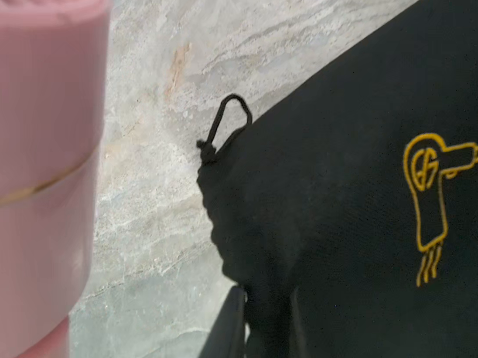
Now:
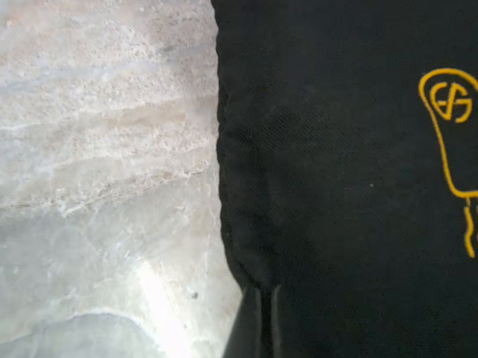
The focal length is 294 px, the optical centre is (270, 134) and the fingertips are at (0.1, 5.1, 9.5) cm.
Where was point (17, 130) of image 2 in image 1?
[126, 224]
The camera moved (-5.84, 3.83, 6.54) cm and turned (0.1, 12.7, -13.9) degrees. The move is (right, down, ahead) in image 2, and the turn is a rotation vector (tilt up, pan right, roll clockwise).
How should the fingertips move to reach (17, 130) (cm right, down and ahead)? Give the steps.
In image 1: (126, 224)
Lens distortion: small, but non-square pixels can throw off triangulation
Depth by eye ≈ 15.7 cm
Right of the camera = (x - centre x) · depth / focal length = (17 - 270) · 15.7 / 294 = -13.5 cm
Down from the camera = (y - centre y) · depth / focal length = (130 - 134) · 15.7 / 294 = -0.2 cm
Offset = (right, down, depth) - fingertips = (-13.5, -0.2, 15.7) - (0.1, 5.1, 9.5) = (-13.6, -5.3, 6.2) cm
Between the fingers? no
